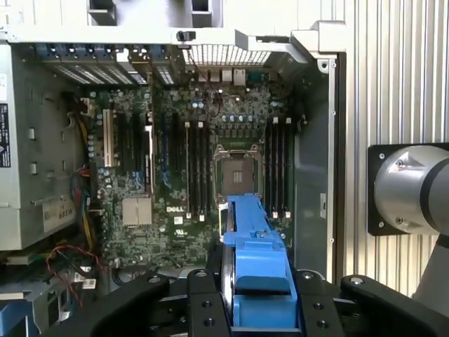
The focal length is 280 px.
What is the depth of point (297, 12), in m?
0.456
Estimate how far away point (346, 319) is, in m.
0.105
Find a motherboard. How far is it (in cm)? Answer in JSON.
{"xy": [173, 150], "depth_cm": 43.7}
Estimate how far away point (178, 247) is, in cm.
44.7
